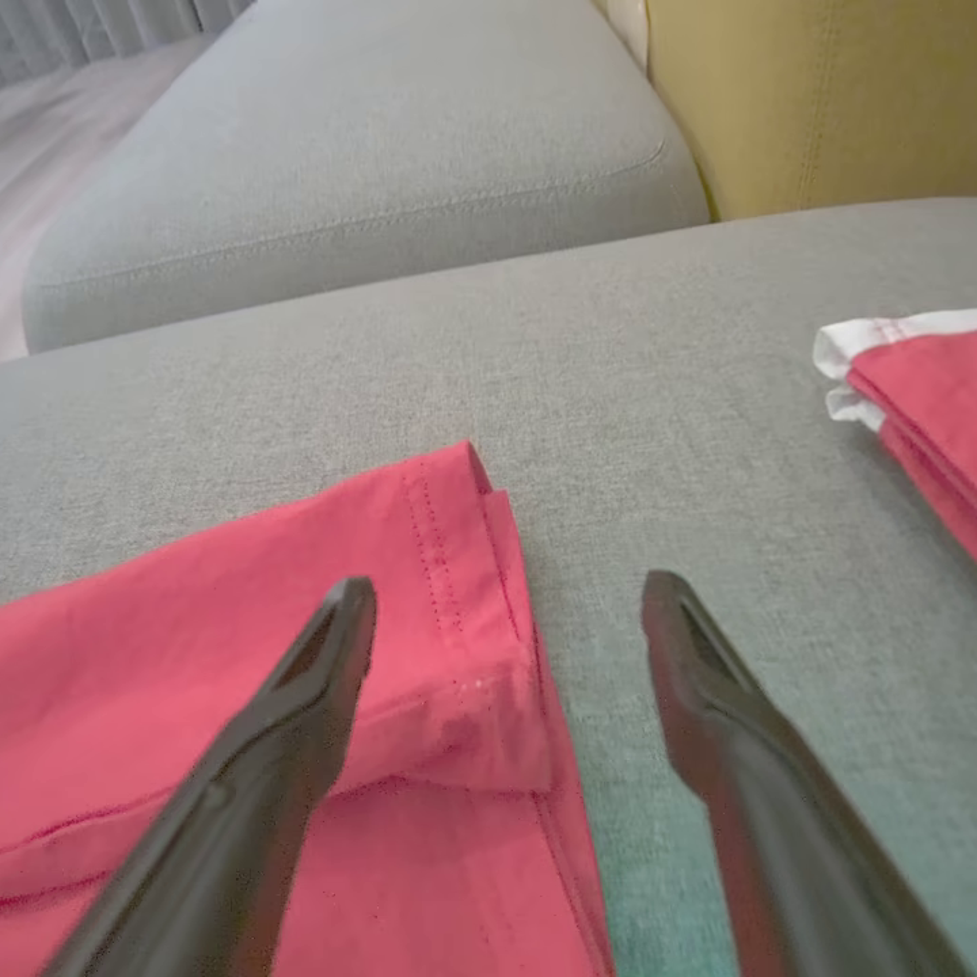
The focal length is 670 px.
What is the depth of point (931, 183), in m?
0.394
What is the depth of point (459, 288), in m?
0.305
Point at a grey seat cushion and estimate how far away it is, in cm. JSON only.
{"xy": [391, 137], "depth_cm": 50.2}
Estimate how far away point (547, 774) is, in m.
0.136
